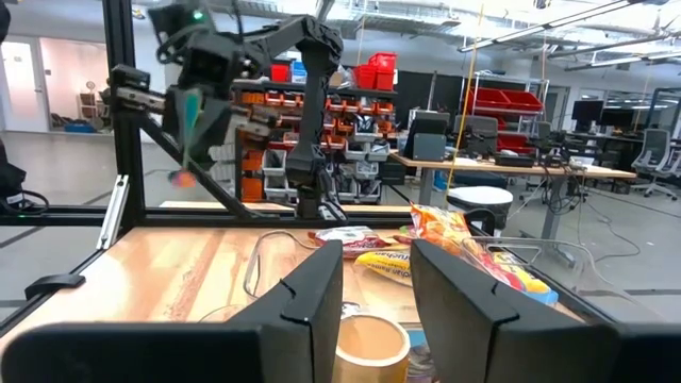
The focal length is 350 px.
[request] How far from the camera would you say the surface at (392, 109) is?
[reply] 2.25 m
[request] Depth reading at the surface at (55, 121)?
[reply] 4.57 m
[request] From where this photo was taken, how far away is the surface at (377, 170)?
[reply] 2.27 m
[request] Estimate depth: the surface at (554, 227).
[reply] 2.84 m
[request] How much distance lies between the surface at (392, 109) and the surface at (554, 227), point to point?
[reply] 1.77 m
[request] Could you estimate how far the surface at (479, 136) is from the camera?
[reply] 2.83 m
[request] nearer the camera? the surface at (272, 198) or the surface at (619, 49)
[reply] the surface at (272, 198)
